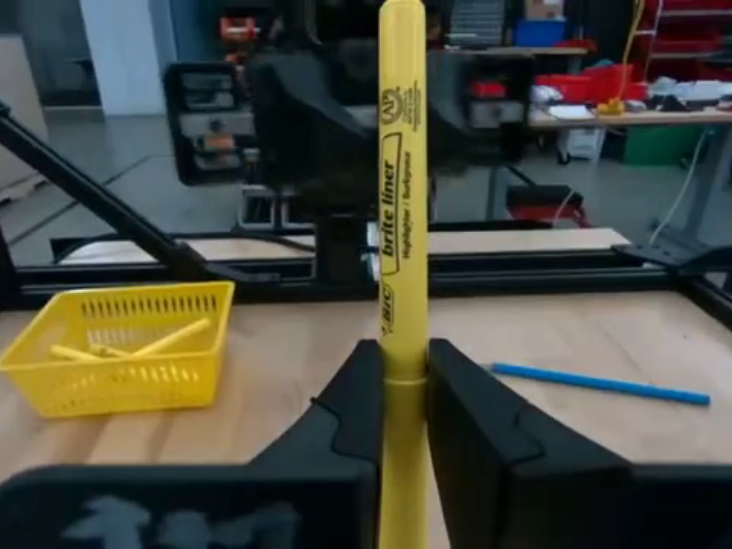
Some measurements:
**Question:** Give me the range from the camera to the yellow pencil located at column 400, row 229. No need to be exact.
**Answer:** It's about 97mm away.

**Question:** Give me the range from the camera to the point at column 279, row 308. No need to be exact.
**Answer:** It's about 504mm away.

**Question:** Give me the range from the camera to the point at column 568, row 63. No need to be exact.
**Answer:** It's about 3750mm away.

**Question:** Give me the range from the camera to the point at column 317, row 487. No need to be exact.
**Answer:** It's about 34mm away.

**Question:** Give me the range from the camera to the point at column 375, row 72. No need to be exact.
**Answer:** It's about 246mm away.

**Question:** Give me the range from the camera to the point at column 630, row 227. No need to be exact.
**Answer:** It's about 2911mm away.

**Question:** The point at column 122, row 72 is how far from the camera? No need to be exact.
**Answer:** The camera is 4753mm from the point at column 122, row 72.

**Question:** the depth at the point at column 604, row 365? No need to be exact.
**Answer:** Looks like 416mm.

